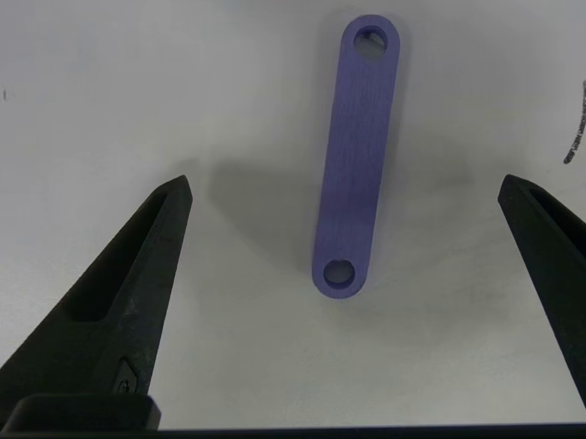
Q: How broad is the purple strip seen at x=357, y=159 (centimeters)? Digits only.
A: 1.8
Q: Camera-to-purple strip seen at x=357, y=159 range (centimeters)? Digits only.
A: 12.8
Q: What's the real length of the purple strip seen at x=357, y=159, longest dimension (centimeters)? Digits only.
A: 8.8
